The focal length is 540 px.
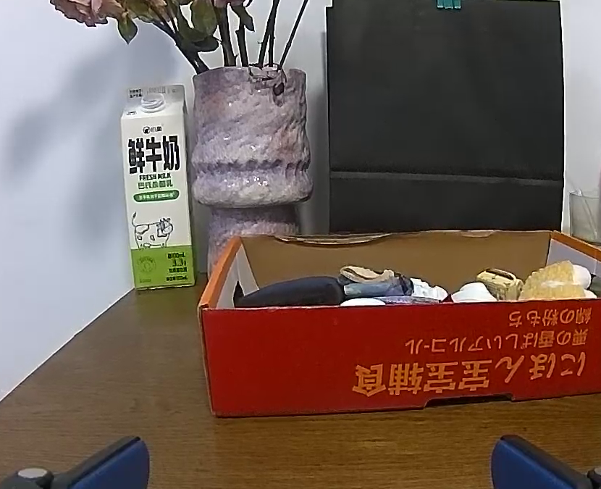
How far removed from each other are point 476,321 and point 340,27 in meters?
0.367

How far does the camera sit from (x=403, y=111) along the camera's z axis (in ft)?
1.805

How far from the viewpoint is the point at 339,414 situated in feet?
1.047

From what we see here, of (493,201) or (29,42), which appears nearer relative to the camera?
(493,201)

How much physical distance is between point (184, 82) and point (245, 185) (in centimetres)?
21.3

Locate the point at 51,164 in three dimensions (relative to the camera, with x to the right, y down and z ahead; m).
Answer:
(-0.352, -0.121, 0.707)

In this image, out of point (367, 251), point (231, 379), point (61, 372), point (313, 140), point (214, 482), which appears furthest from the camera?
point (313, 140)

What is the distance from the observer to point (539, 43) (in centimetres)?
51.0

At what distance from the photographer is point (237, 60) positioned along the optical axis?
0.546 metres

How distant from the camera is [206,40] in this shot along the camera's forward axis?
1.781 feet

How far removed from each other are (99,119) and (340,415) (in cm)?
55.1

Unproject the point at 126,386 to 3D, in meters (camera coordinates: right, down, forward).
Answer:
(-0.126, 0.100, 0.366)

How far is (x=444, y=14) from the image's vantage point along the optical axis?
21.13 inches

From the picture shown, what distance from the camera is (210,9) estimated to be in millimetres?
537

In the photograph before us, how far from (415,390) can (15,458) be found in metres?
0.247

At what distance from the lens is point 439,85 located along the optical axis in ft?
1.787

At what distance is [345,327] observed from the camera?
302 mm

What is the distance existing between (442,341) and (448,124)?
313 millimetres

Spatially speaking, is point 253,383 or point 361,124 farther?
point 361,124

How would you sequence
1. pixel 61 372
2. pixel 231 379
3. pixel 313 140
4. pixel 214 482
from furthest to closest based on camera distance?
pixel 313 140, pixel 61 372, pixel 231 379, pixel 214 482

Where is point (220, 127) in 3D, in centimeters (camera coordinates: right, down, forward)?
(-8.3, -12.2, 55.2)

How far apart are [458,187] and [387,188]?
76mm

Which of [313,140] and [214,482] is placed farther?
[313,140]
